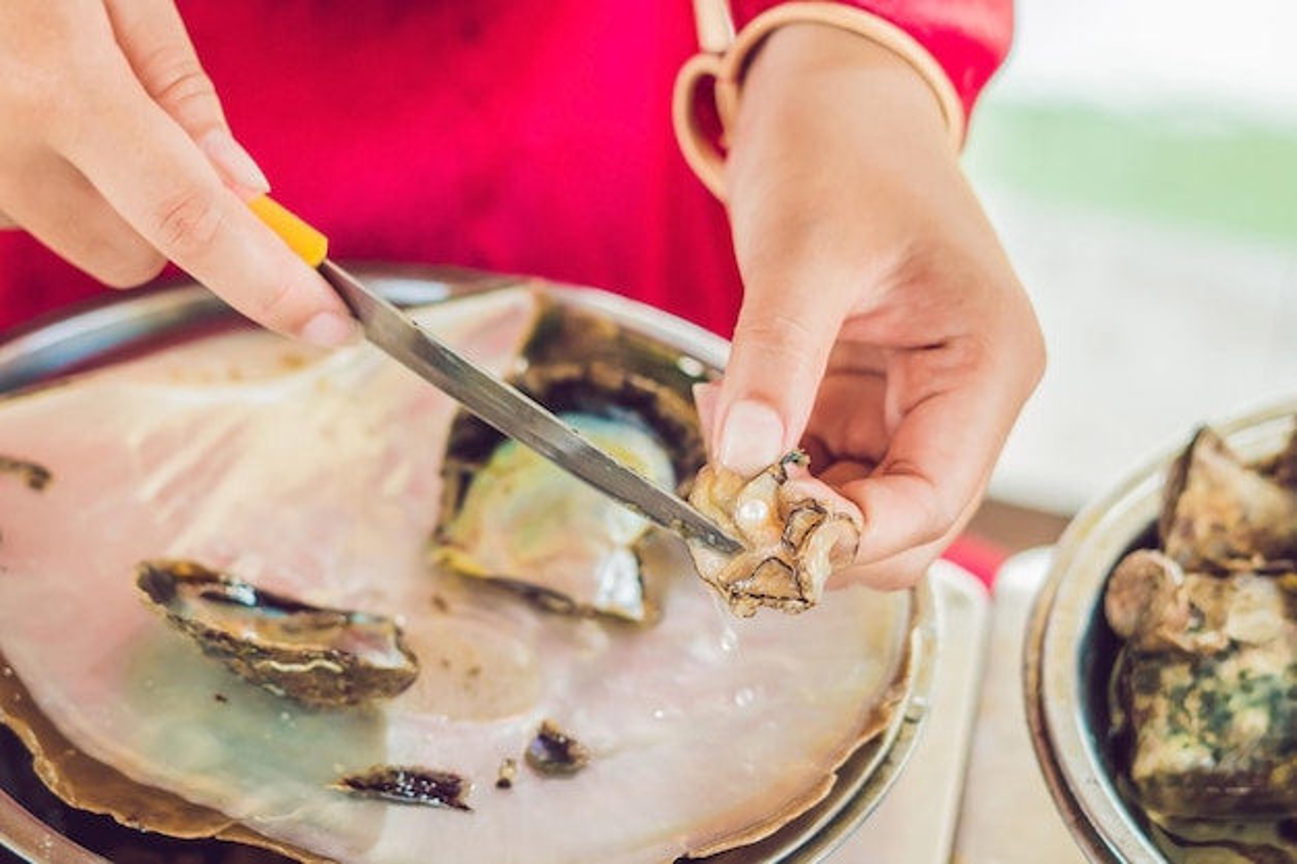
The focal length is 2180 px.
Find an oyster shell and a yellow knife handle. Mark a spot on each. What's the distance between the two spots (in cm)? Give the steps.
Oyster shell: at (562, 506), depth ≈ 58.7 cm
Yellow knife handle: at (293, 231), depth ≈ 51.9 cm
Offset across the image ≈ 9.2 cm
Depth offset = 58.7 - 51.9 = 6.8 cm
Distance = √(offset across the image² + depth offset²) = √(9.2² + 6.8²) = 11.4 cm
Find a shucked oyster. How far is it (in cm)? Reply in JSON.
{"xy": [282, 637], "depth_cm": 54.3}
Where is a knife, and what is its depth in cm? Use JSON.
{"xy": [490, 390], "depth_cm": 50.8}
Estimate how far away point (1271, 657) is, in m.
0.52
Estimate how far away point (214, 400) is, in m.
0.60
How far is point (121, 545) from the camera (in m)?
0.56
